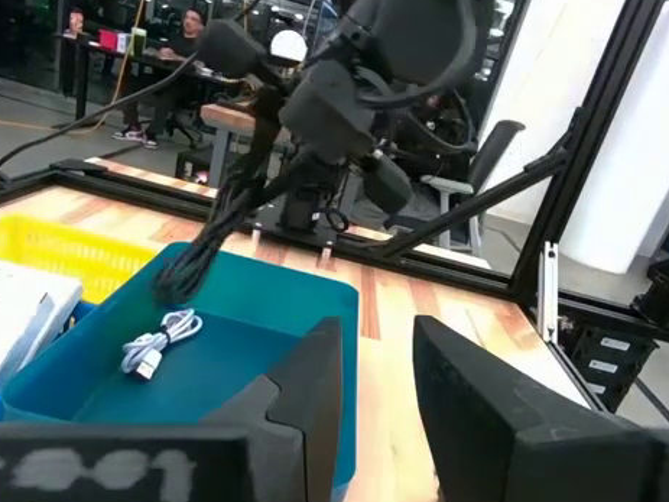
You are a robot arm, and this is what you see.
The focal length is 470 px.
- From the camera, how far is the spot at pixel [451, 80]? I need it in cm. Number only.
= 26.3
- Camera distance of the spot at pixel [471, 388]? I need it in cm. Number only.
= 7.0
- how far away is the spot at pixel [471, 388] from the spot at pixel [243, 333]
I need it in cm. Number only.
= 41.0
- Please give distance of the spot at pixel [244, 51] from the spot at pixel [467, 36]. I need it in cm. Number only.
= 14.8
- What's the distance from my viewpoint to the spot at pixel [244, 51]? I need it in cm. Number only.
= 31.5
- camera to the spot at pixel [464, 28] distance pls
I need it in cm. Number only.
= 24.8
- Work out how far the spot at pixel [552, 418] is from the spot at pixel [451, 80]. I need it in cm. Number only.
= 23.7
